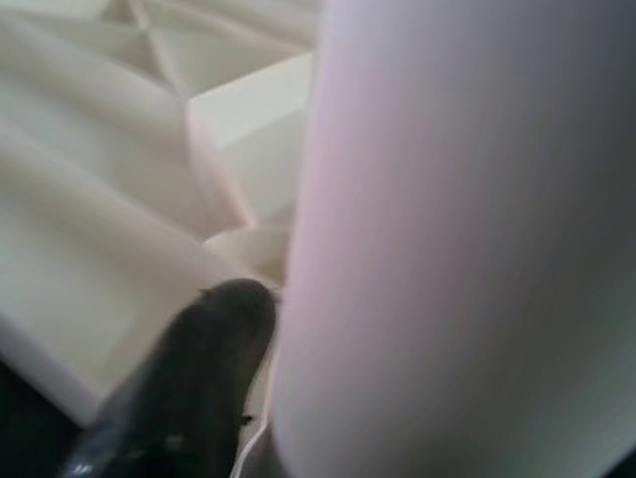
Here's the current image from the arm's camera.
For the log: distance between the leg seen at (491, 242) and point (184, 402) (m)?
0.041m
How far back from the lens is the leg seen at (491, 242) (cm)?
4.7cm
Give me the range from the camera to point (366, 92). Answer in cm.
4.8cm
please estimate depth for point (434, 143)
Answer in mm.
46mm
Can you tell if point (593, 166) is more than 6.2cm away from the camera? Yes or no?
no
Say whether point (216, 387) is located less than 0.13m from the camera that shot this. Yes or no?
yes
